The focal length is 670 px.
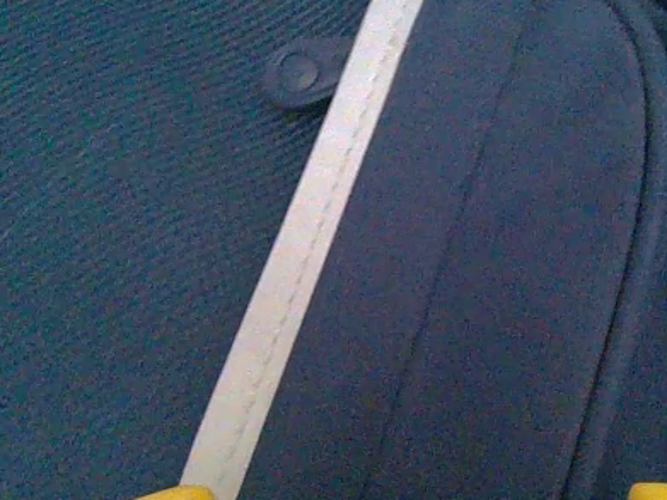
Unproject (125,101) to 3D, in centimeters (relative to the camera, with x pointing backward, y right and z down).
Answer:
(-13.5, -4.0, -2.8)

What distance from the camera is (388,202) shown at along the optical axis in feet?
0.40

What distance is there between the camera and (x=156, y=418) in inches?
4.81

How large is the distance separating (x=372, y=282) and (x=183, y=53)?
5.9 cm

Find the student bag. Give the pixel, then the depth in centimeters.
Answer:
(69, 203), 13.2 centimeters

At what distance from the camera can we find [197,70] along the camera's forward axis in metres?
0.14

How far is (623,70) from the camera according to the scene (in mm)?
118

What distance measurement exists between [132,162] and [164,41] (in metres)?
0.03

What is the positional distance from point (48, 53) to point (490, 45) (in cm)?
8.6

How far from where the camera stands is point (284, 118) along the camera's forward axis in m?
0.13

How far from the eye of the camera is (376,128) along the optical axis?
12.4 centimetres

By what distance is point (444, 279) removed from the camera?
0.12 m

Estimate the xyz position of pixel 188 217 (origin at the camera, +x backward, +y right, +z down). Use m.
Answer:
(-0.128, -0.026, -0.006)

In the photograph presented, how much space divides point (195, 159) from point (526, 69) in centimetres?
6.4

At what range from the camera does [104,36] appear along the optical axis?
138mm
